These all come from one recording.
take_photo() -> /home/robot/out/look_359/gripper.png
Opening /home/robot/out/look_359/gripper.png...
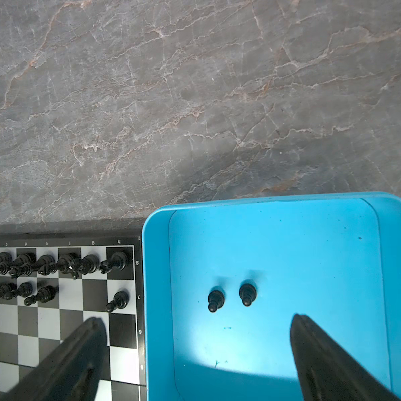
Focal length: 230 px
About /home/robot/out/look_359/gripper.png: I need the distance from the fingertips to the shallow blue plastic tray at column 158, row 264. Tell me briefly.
10.8 cm, roughly.
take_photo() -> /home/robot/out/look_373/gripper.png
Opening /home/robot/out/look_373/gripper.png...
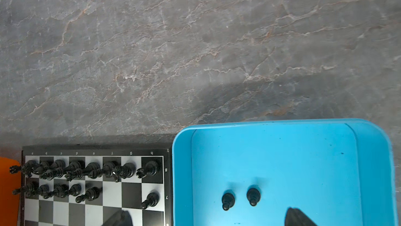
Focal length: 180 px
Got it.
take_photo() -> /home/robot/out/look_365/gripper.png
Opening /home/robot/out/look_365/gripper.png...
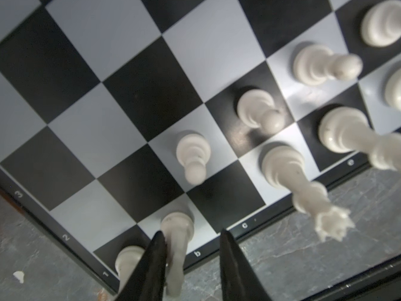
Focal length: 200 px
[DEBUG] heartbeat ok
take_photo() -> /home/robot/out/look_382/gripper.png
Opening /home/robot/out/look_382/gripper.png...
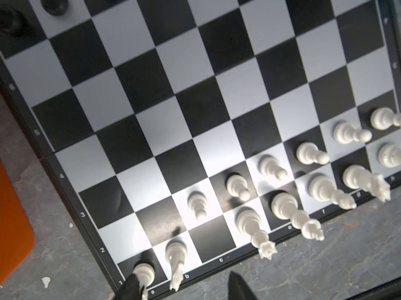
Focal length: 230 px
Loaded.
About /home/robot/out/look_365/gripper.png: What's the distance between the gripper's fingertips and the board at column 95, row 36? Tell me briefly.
About 9.3 cm.
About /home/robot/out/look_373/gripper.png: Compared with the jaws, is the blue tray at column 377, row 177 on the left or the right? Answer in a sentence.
I'd say right.
